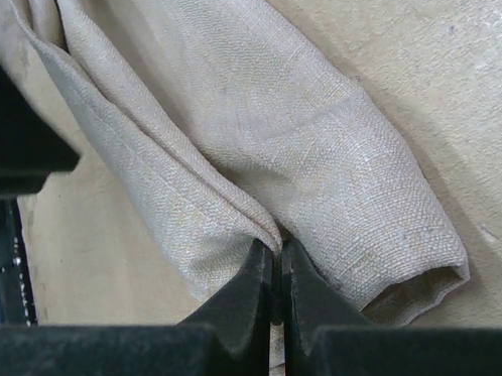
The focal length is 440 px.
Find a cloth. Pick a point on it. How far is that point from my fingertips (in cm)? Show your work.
Where the fingertips would meet: at (278, 246), depth ≈ 15.0 cm
Cloth: at (247, 143), depth ≈ 15.8 cm
Forward = object depth − fingertip depth = 15.8 − 15.0 = 0.8 cm
Right of the fingertips ≈ -1.1 cm
Down from the fingertips ≈ -3.6 cm
Straight-line distance = √(forward² + right² + down²) = √(0.8² + (-1.1)² + (-3.6)²) = 3.8 cm
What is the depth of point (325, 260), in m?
0.13
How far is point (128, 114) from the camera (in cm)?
16.8
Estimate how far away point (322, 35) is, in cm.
15.1
